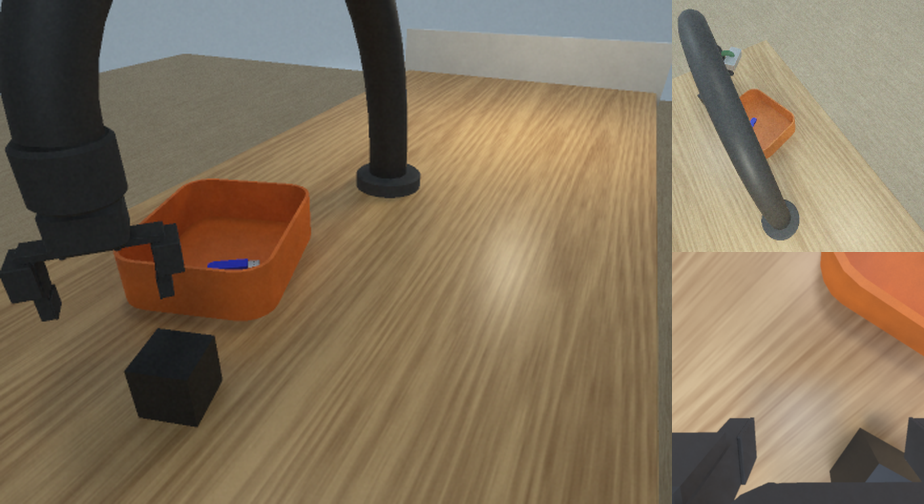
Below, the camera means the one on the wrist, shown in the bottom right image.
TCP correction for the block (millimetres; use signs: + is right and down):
[27, 28]
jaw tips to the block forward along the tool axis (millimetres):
21
